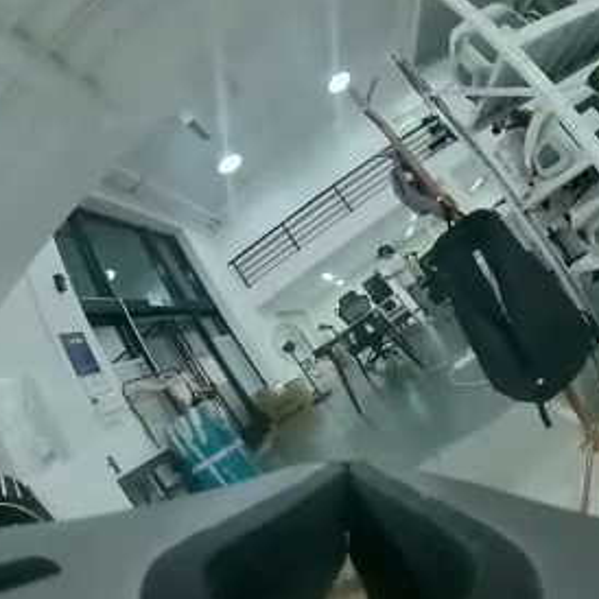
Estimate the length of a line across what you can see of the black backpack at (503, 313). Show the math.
Real size ~ 31.0 cm
Edge pixels: (468, 341), (555, 274)
Apparent size = sqrt((555 - 468)**2 + (341 - 274)**2) = 110 px
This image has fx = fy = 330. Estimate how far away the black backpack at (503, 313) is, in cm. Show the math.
Depth = focal length * real size / apparent size = 330 * 31.0 / 110 = 93.0 cm
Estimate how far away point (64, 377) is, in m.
2.360
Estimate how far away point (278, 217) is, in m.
6.575
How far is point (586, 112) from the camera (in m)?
0.908
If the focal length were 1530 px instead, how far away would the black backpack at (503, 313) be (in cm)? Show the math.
Depth = focal length * real size / apparent size = 1530 * 31.0 / 110 = 431.2 cm
